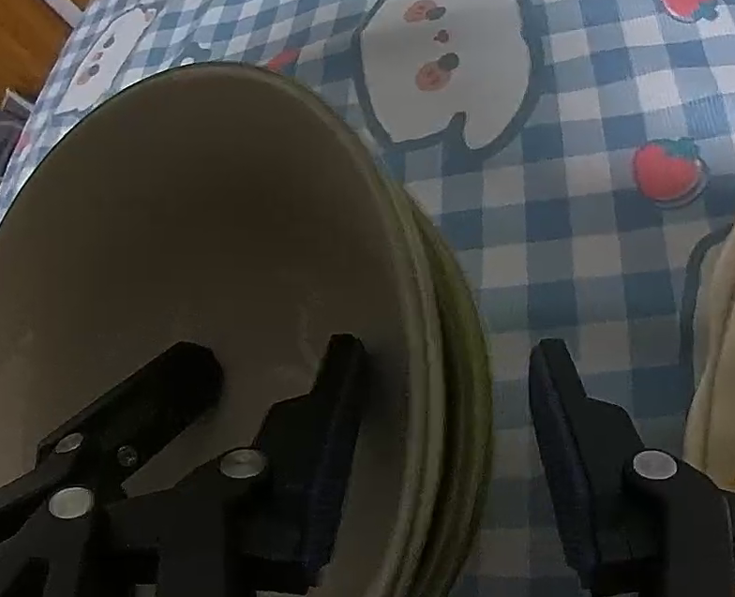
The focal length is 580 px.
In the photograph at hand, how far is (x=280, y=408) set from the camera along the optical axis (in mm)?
97

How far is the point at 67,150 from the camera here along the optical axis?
120mm

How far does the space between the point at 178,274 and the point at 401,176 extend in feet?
0.319

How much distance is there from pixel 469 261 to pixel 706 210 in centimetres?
7.8

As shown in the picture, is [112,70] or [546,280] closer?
[546,280]

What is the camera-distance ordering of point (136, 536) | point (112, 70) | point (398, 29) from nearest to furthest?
point (136, 536), point (398, 29), point (112, 70)

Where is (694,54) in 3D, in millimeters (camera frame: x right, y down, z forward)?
(116, -85, 169)

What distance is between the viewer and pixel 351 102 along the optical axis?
0.767 ft

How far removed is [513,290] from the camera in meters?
0.175

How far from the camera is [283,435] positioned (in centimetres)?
9.1

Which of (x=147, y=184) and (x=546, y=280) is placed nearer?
(x=147, y=184)

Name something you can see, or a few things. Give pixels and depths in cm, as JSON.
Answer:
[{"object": "stacked bowls", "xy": [224, 317], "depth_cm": 14.7}]

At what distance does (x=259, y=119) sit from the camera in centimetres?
10.8

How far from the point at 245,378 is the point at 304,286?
31 millimetres

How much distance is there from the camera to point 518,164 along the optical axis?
0.619 feet

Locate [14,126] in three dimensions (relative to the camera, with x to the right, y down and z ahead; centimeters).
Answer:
(-62.4, -26.5, 83.7)

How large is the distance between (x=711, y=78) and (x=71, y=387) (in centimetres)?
22.3

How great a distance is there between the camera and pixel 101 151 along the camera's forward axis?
4.80 inches
